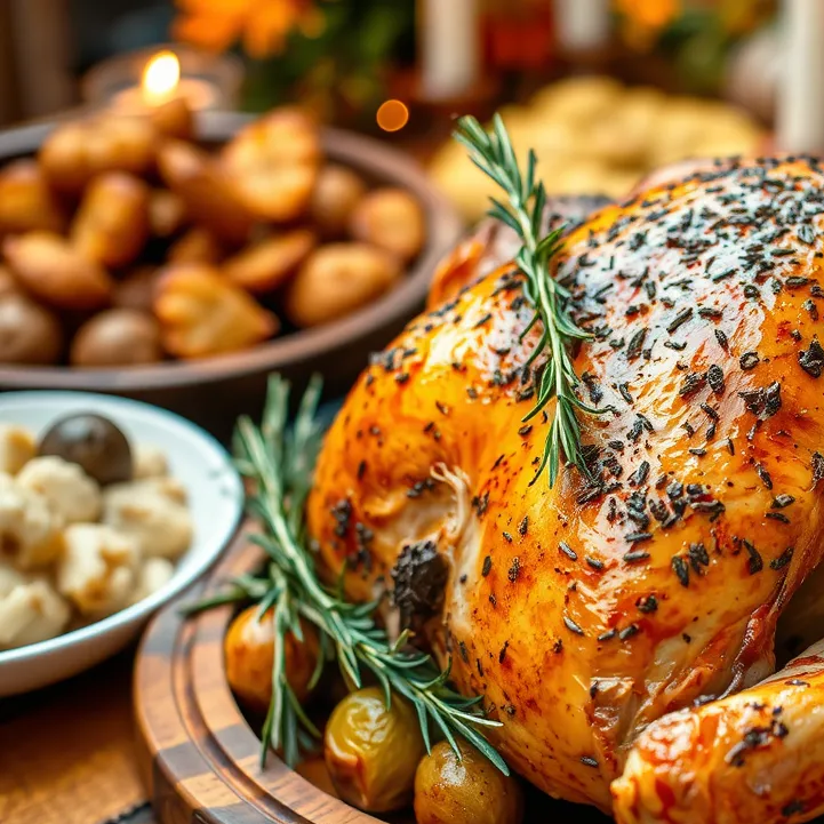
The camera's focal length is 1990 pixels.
Which is closer: the glass candle holder near (164, 80), the rosemary sprig near (316, 604)?
the rosemary sprig

the depth at the cauliflower piece near (98, 569)?
68.6 centimetres

Under 26 centimetres from the camera, the golden roasted potato near (373, 750)?
no

